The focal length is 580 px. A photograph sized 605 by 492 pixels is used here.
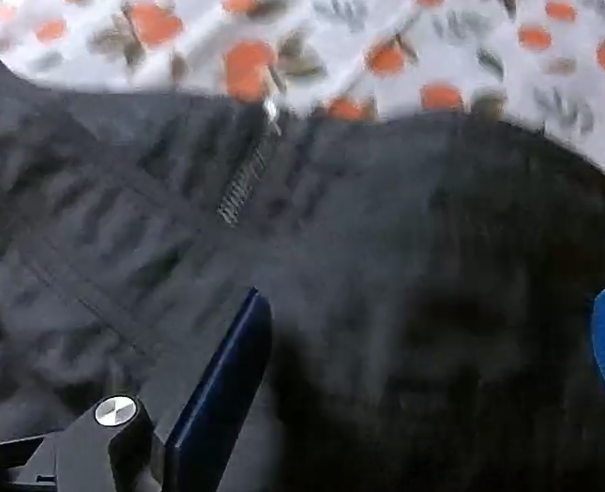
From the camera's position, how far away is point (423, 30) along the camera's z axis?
297mm

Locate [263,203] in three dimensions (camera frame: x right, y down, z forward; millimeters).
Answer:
(-14, -14, 198)

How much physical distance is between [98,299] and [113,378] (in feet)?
0.092

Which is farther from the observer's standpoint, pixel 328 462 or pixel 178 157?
pixel 178 157

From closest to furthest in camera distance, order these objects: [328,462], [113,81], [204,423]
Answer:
[204,423], [328,462], [113,81]

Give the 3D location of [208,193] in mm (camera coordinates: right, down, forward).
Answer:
(-34, -18, 203)

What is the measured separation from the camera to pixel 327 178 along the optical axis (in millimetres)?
196

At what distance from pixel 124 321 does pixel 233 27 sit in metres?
0.187

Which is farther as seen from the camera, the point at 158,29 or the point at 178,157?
the point at 158,29

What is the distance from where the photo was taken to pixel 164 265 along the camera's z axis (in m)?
0.189

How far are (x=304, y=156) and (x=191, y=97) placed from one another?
5.9 centimetres

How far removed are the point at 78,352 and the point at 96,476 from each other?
11.4 cm

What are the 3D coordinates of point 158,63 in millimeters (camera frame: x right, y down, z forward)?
(-79, -91, 285)

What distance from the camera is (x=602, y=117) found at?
26.2 centimetres

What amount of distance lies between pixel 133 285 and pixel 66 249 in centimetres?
3.2

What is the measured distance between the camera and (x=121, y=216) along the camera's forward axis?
7.85 inches

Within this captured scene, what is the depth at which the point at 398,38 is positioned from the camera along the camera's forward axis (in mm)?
293

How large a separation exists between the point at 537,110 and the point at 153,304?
0.206 m

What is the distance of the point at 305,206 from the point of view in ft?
0.634

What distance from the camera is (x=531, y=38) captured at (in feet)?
0.962

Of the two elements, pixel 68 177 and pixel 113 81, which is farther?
pixel 113 81

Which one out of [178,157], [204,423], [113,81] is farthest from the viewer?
[113,81]

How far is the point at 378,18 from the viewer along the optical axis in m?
0.302
